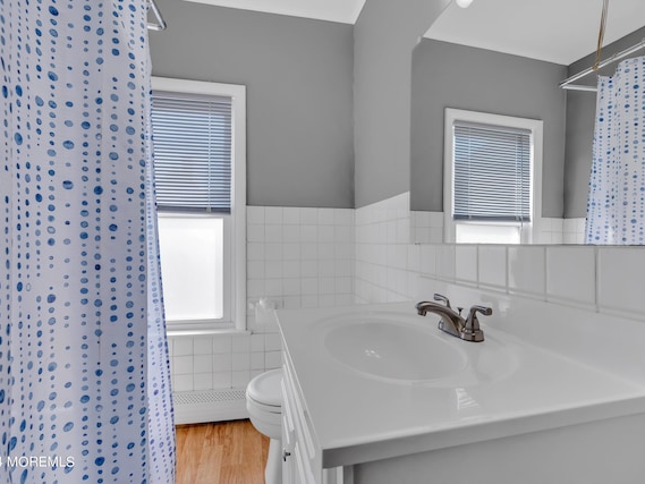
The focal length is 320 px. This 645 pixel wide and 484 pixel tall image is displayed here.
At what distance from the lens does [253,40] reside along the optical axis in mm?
2125

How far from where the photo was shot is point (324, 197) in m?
2.23

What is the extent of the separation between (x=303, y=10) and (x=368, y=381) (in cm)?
238

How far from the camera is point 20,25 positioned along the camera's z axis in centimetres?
56

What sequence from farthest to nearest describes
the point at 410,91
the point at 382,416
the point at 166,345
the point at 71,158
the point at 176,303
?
1. the point at 176,303
2. the point at 410,91
3. the point at 166,345
4. the point at 71,158
5. the point at 382,416

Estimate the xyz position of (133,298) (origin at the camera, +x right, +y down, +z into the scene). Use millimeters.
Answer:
(-430, 129, 734)

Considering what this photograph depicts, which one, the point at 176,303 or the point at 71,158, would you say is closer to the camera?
the point at 71,158

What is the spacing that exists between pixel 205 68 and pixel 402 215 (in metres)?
1.60

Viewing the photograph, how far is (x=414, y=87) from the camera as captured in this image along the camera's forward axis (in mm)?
1342

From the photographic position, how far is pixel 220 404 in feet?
6.68

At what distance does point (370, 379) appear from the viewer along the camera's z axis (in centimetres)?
57

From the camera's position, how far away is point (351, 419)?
44cm

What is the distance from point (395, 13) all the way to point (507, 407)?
1.75m

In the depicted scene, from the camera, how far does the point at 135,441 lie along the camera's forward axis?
0.71 meters

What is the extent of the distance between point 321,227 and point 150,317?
137cm

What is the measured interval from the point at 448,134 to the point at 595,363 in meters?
0.82

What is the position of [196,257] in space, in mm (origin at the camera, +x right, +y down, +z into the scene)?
(-840, 106, 2155)

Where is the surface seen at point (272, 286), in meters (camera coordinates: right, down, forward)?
(-0.33, 0.29, 2.15)

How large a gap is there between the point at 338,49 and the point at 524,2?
1596 mm

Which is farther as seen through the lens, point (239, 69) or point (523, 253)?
point (239, 69)

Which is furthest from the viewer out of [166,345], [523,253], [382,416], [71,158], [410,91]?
[410,91]

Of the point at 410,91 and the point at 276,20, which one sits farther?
the point at 276,20

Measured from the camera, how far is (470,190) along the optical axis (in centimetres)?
109
